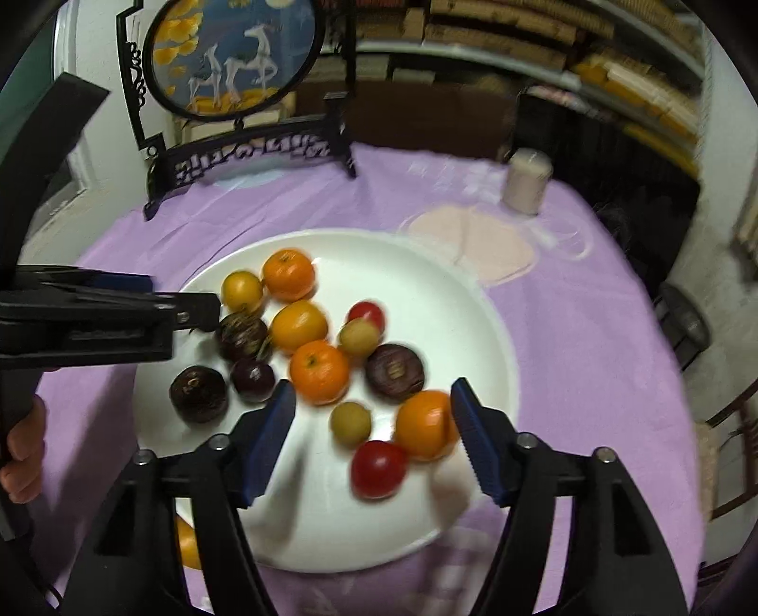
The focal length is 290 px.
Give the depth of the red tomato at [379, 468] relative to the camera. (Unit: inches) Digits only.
5.0

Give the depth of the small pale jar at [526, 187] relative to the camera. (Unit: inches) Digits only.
13.6

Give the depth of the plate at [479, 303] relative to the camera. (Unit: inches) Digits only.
8.0

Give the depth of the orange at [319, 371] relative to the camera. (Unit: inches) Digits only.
6.4

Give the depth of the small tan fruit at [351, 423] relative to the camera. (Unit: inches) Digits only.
5.8

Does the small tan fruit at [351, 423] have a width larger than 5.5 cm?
No.

